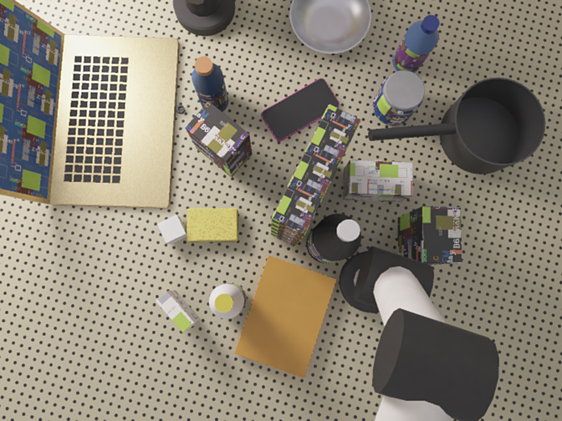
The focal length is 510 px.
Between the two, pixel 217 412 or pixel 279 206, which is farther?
pixel 217 412

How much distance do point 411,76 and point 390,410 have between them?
0.65 metres

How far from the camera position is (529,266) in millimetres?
1018

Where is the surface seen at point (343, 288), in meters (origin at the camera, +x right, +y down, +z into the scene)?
(0.118, 0.148, 0.970)

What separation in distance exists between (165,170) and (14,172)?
0.882ft

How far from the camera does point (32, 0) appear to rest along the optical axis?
1.06m

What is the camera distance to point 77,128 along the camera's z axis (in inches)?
40.14

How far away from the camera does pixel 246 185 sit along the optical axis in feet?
3.36

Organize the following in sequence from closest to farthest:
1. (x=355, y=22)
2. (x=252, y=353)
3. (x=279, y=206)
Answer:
(x=279, y=206), (x=252, y=353), (x=355, y=22)

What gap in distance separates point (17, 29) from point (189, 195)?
431 mm

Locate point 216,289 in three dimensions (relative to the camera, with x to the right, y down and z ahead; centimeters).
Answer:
(-11.1, 13.5, 86.9)

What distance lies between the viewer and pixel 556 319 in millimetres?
1006

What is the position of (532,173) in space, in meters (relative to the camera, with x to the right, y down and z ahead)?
(0.510, -0.076, 1.043)

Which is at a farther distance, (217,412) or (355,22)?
(355,22)

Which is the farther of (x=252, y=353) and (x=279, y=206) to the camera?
(x=252, y=353)

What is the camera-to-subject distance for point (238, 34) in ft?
3.50

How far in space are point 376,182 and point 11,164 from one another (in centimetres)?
66.2

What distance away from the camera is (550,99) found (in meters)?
1.06

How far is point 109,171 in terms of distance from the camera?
3.309 ft

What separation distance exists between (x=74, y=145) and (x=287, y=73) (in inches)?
17.89

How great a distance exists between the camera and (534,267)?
1.02m

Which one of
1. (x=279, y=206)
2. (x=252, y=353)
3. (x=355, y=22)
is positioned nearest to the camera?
(x=279, y=206)

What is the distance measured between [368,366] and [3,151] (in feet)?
2.54
